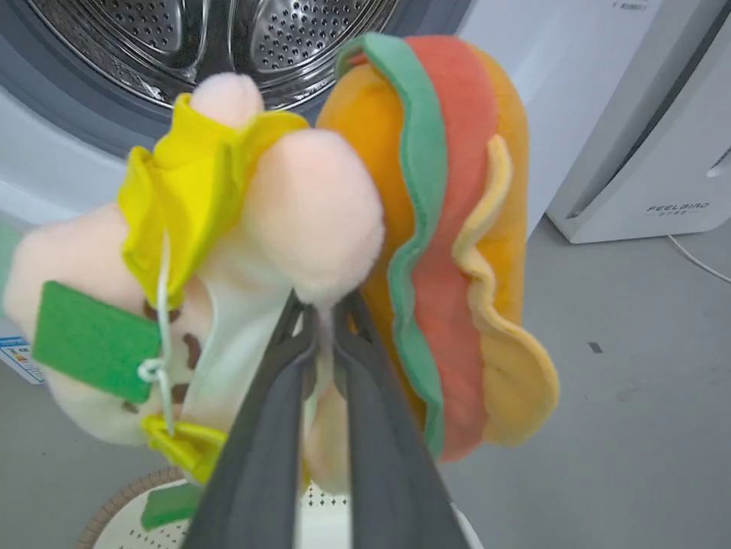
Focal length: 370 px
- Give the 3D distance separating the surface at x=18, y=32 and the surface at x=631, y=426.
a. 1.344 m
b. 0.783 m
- b.
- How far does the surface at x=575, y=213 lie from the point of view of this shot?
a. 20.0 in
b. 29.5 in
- b.
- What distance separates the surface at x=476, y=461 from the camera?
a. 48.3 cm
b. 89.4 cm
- a.
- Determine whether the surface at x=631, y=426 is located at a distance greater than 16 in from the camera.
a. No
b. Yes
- b.
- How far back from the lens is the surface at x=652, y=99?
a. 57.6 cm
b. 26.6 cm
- a.
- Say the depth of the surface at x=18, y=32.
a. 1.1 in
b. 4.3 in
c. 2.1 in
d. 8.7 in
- d.
